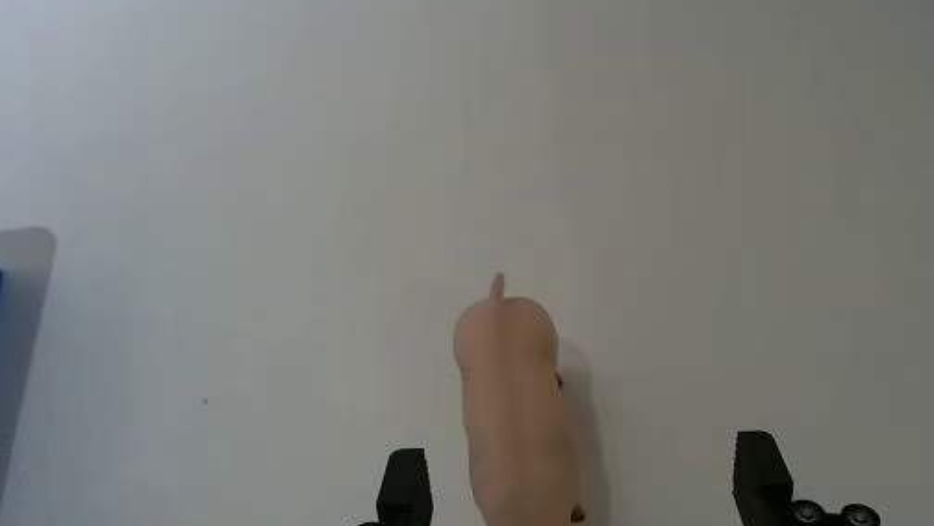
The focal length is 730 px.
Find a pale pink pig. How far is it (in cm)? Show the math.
Position in the image: (523, 463)
Opposite edges: (469, 447), (573, 444)
Size in the image = √((573 − 469)² + (447 − 444)²) = 104 px
Real size ≈ 2.7 cm
Distance from the camera = focal length × real size ÷ size in the image = 730 × 2.7 ÷ 104 = 19.0 cm
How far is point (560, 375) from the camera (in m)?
0.25
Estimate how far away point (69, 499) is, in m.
0.24
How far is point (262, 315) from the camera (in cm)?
27.0
